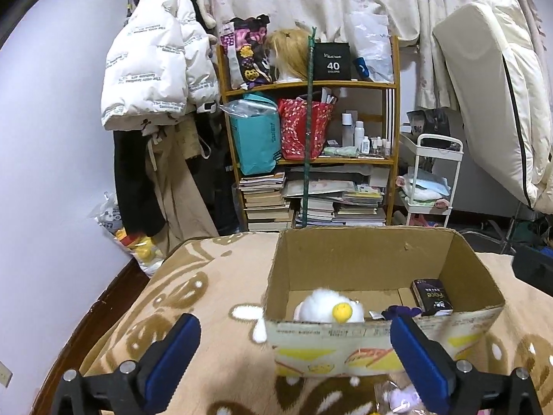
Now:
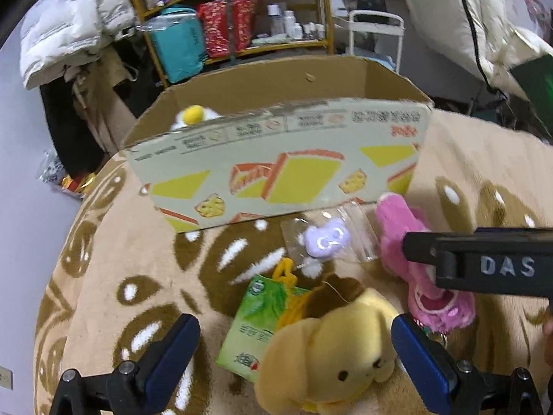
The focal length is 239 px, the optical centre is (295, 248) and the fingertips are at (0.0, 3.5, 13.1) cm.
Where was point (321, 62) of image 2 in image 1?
[419, 233]
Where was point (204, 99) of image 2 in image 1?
[313, 249]
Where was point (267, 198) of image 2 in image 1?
[369, 366]
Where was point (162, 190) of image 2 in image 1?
[288, 352]
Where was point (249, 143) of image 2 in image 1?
[378, 338]
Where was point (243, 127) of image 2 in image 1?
[380, 329]
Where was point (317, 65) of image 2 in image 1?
[414, 236]
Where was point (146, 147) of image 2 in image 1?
[293, 326]
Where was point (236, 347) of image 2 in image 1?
out of view
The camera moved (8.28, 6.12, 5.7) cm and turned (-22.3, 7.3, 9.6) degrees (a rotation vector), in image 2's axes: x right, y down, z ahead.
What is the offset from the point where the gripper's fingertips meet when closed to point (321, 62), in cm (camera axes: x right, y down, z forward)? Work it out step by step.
Same point in image 1: (419, 233)
Lens distortion: too large to triangulate
Depth by eye ≈ 21.3 cm
Right of the camera ≈ 3.0 cm
Down from the camera ≈ -21.4 cm
Offset = (right, down, depth) − fingertips = (3.0, -21.4, 21.3) − (0.0, 3.5, 13.1) = (3.0, -24.9, 8.2) cm
Would closing now pinch that exact spot? no
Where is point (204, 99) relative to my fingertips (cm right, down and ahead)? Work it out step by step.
Same point in image 1: (313, 249)
Lens distortion: too large to triangulate
Depth by eye ≈ 22.7 cm
Right of the camera ≈ -10.8 cm
Down from the camera ≈ -17.7 cm
Offset = (right, down, depth) − fingertips = (-10.8, -17.7, 22.7) − (0.0, 3.5, 13.1) = (-10.8, -21.2, 9.6) cm
Would closing now pinch that exact spot? no
